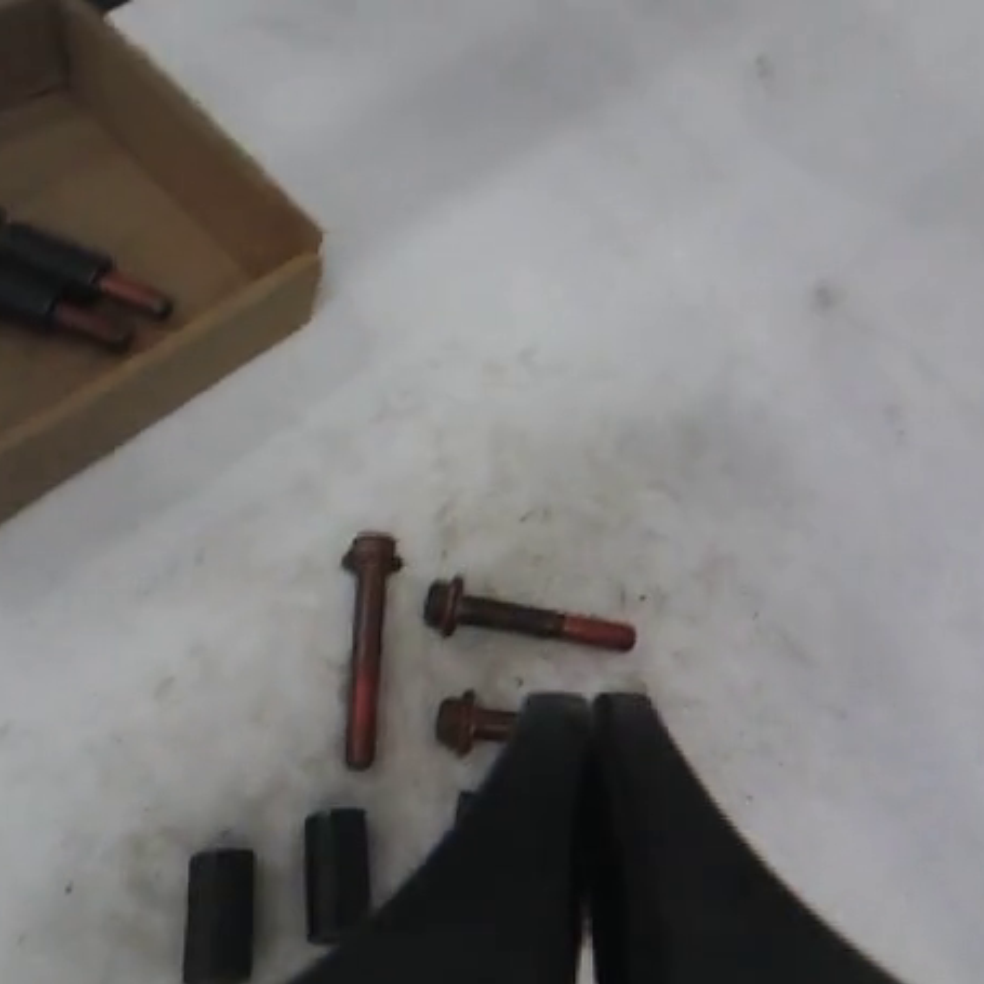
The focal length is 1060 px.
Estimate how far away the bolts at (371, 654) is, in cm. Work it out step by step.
Actual size ≈ 7.3 cm
Opposite edges: (371, 533), (371, 764)
Size in the image = 764 - 533 = 231 px
Distance = focal length · actual size / size in the image = 1060 · 7.3 / 231 = 33.5 cm
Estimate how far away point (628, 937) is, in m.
0.07
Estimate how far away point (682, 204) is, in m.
0.48
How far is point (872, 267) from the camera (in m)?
0.49
